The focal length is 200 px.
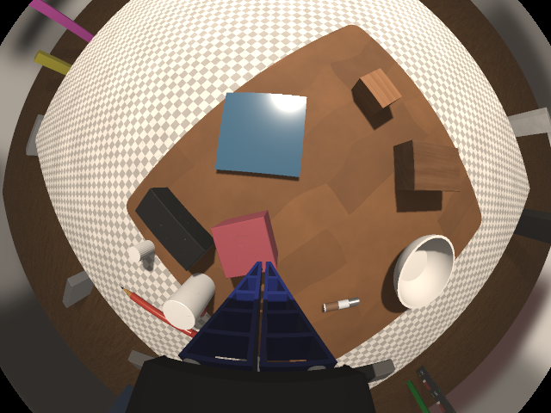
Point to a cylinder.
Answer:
(189, 301)

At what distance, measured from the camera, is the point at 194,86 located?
0.195 m

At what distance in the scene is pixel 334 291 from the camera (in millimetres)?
213

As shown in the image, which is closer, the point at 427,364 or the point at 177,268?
the point at 177,268

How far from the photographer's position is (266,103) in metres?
0.187

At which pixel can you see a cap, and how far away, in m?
(141, 250), 0.188 m

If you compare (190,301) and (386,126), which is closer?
(190,301)

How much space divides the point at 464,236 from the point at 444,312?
13.8 centimetres

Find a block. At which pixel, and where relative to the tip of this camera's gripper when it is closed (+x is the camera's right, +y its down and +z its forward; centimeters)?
[244,243], offset (-1.8, -0.5, 4.6)

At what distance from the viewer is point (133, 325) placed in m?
0.235

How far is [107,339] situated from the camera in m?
1.293

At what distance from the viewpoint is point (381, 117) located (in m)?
0.190

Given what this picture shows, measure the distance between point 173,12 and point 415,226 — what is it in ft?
1.576

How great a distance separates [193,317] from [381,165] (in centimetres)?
24.7

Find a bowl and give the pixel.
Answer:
(424,270)

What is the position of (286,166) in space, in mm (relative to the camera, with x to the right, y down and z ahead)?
(11, -40, 194)

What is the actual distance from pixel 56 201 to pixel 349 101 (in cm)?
53.0

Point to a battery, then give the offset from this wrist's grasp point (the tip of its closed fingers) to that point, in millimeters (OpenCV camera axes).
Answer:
[341,304], offset (84, 79, 89)

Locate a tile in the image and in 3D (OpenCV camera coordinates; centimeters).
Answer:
[262,133], at (-1.3, -7.3, 19.1)

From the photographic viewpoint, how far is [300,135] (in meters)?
0.190

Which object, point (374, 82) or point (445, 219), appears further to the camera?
point (445, 219)

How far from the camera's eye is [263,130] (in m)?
0.190

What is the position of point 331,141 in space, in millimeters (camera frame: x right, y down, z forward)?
(58, -68, 196)
